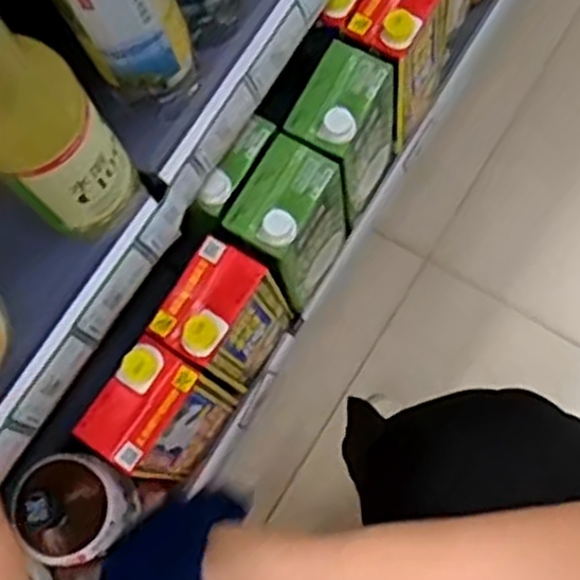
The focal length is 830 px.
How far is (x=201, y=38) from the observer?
0.545 meters

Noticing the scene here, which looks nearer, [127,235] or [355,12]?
[127,235]

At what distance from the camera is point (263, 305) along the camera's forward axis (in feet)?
2.355

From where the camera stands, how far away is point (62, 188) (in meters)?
0.447

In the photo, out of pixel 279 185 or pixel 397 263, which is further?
pixel 397 263

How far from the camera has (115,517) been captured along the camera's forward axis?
0.651m

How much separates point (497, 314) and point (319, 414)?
9.24 inches

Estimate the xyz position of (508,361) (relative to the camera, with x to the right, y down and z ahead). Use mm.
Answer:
(248, 81, 929)

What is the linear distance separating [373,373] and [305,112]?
14.20 inches

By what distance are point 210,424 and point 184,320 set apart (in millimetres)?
144

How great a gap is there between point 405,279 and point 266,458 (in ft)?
0.851

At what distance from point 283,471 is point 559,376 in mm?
330

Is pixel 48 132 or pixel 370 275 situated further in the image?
pixel 370 275

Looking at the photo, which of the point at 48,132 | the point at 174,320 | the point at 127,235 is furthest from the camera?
the point at 174,320

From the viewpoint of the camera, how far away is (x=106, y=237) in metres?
0.529

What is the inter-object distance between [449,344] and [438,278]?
0.250 feet

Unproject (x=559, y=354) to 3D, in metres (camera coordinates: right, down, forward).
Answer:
(0.307, 0.073, 0.929)

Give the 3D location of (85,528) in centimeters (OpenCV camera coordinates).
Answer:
(-15.1, 17.7, 62.9)

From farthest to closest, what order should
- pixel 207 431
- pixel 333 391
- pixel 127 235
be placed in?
1. pixel 333 391
2. pixel 207 431
3. pixel 127 235

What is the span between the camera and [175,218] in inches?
21.17

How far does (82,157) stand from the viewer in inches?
17.28

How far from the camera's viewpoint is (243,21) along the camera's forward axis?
539 millimetres

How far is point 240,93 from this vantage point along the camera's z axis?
548mm
